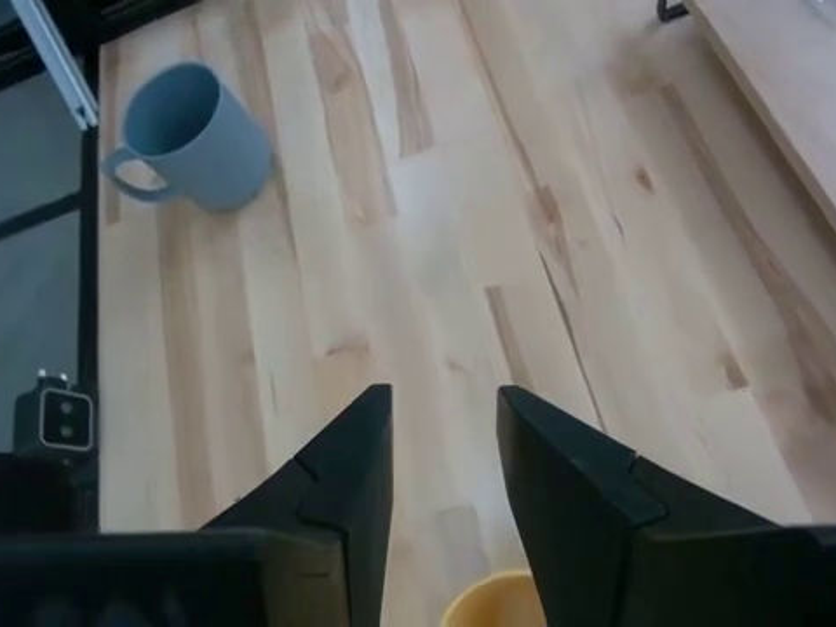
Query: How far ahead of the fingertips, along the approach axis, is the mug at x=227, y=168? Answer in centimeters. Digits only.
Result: 35.1
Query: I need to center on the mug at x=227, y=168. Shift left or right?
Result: left
